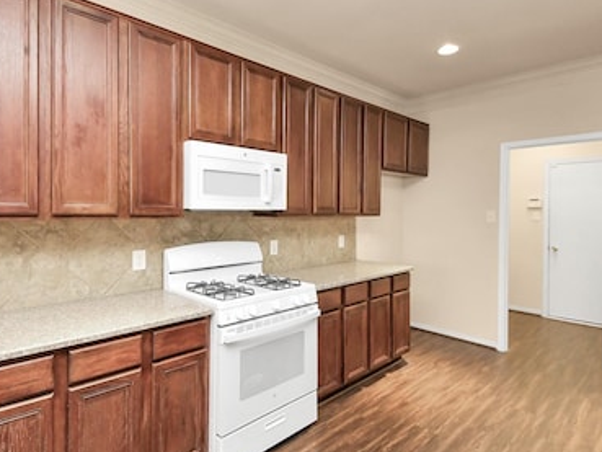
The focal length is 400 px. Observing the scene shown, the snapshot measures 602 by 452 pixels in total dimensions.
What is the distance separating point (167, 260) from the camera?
254cm

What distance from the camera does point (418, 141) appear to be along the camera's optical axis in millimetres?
4496

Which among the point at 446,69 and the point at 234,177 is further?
the point at 446,69

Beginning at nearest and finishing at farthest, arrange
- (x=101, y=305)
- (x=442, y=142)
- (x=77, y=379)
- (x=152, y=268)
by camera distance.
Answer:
1. (x=77, y=379)
2. (x=101, y=305)
3. (x=152, y=268)
4. (x=442, y=142)

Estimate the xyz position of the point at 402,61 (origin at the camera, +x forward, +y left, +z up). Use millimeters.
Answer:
(3584, -899, 1490)

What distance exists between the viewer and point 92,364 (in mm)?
1735

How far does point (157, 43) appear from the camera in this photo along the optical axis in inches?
86.3

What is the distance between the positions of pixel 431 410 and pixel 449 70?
2.98 meters

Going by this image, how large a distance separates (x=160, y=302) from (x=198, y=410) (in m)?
0.61

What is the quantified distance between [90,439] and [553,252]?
18.7 feet

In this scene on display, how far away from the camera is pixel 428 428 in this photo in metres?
2.75

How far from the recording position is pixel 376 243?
4537 millimetres

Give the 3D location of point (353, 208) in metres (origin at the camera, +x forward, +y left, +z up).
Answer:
(3.62, -0.46, 0.17)

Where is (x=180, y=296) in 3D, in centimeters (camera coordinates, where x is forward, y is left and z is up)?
(242, 74, -42)

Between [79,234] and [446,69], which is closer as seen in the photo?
[79,234]

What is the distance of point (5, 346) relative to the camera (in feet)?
5.07

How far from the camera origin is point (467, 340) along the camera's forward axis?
4497mm

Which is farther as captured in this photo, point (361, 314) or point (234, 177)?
point (361, 314)

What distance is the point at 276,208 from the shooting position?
2836 millimetres

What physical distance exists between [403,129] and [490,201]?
117 centimetres

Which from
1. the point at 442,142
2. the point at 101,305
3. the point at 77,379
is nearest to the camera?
the point at 77,379

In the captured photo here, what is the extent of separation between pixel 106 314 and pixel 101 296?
1.29ft

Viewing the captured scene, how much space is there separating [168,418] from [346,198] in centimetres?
221
